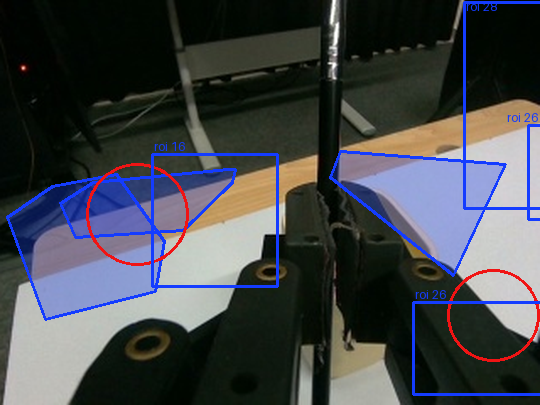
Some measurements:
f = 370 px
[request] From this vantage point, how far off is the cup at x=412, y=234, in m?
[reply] 0.23 m
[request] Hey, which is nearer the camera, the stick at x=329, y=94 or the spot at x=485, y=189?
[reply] the stick at x=329, y=94
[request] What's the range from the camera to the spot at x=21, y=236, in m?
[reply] 1.33 m
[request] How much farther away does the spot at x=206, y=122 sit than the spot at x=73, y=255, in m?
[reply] 1.48 m
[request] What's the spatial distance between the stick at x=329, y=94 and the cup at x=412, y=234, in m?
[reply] 0.16 m
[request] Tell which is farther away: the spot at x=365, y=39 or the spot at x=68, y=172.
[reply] the spot at x=365, y=39
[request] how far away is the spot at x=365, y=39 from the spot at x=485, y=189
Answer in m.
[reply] 2.17 m
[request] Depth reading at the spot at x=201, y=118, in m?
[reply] 1.92 m
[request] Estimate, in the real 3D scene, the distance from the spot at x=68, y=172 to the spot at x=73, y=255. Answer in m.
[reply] 1.26 m
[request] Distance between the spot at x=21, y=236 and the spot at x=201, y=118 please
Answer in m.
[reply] 0.96 m
